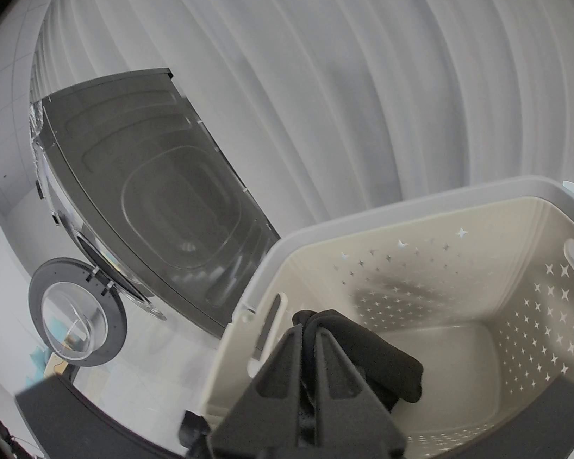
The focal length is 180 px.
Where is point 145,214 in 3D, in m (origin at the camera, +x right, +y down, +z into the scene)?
(-0.277, -0.030, 0.309)

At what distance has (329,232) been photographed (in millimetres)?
238

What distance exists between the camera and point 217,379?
0.449ft

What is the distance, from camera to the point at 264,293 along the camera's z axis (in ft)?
0.74

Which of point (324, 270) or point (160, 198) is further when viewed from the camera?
point (160, 198)

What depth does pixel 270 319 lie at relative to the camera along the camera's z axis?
9.23 inches

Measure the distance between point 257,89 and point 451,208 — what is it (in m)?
0.51

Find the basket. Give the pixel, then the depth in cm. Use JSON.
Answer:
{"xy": [456, 205], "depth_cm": 15.4}

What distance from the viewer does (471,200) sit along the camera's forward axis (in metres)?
0.14

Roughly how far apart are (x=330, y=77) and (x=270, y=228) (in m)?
0.49

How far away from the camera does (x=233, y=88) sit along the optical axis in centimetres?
44.2

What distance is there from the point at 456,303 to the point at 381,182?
0.36 meters

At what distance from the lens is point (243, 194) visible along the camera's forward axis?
0.56 metres

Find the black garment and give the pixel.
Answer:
(379, 367)

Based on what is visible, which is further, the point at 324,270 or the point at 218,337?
the point at 218,337

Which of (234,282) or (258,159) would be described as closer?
(234,282)

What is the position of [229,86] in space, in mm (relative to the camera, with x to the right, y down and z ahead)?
(-174, -411, 438)

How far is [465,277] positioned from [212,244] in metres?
0.51

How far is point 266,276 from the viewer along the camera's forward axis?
234 mm
